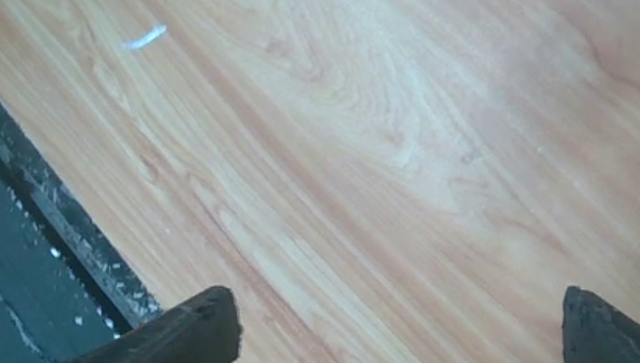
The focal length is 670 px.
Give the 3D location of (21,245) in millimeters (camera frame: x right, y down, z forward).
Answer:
(-186, 41, 450)

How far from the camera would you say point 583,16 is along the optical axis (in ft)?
0.766

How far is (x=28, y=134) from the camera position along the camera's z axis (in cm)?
43.6

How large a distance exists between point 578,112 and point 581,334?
0.137 meters

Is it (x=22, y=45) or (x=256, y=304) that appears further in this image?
(x=22, y=45)

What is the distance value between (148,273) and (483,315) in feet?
0.656

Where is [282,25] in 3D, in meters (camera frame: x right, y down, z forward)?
(-0.015, -0.070, 0.314)

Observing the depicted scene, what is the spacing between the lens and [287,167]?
32.1 centimetres

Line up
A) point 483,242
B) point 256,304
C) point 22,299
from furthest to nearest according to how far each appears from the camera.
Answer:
point 22,299
point 256,304
point 483,242

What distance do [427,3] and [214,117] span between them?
12.7 cm

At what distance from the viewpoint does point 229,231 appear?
1.138 feet

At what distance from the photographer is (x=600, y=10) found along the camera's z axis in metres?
0.230

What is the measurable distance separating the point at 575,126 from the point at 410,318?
110 mm

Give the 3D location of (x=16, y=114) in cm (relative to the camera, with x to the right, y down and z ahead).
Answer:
(-18.2, -4.0, 44.1)

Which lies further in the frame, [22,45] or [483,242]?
[22,45]

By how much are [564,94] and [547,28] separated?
0.025m

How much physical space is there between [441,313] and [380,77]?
0.341ft

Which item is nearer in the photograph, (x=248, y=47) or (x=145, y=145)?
(x=248, y=47)

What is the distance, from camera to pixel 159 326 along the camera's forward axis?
12.3 cm

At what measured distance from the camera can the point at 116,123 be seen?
0.388 meters

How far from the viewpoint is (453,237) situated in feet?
0.895

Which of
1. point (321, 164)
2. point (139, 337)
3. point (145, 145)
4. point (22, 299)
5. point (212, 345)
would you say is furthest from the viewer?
point (22, 299)

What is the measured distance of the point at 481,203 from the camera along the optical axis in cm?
26.4
